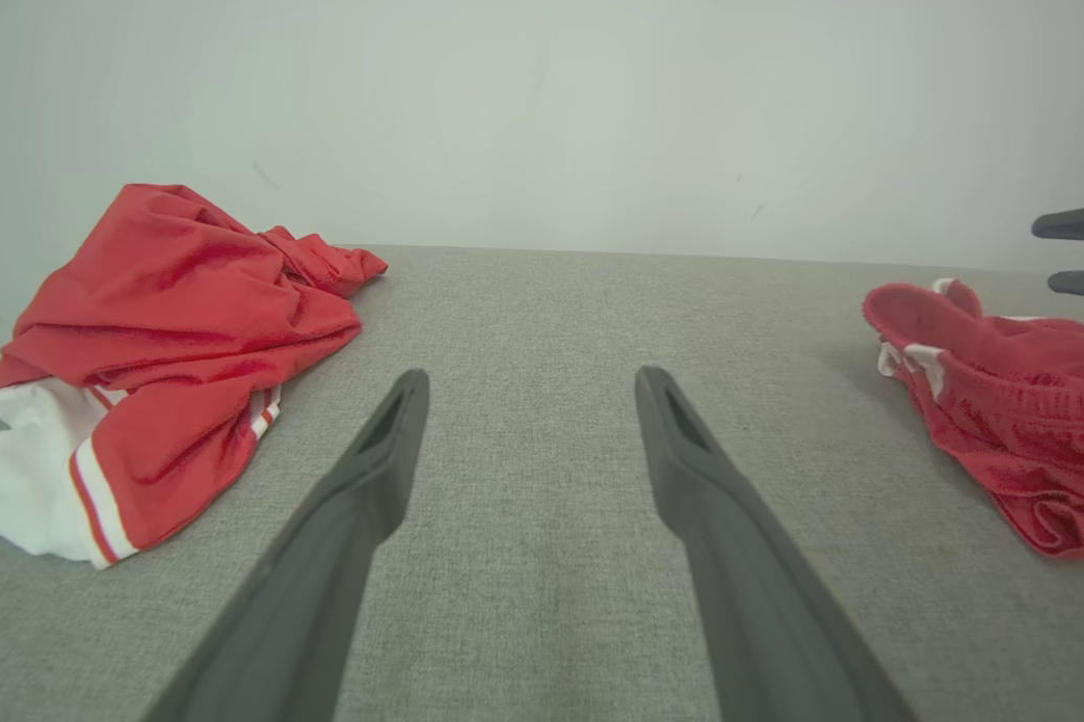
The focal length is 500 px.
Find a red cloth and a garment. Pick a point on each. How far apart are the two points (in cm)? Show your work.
Red cloth: at (1059, 408), depth ≈ 18.6 cm
Garment: at (190, 310), depth ≈ 24.2 cm
Offset across the image ≈ 37.6 cm
Depth offset = 24.2 − 18.6 = 5.6 cm
Total distance = √(offset across the image² + depth offset²) = √(37.6² + 5.6²) = 38.0 cm
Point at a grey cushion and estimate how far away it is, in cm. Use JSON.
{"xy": [528, 616], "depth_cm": 17.6}
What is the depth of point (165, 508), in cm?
19.6
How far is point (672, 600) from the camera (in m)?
0.179
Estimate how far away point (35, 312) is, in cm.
23.6
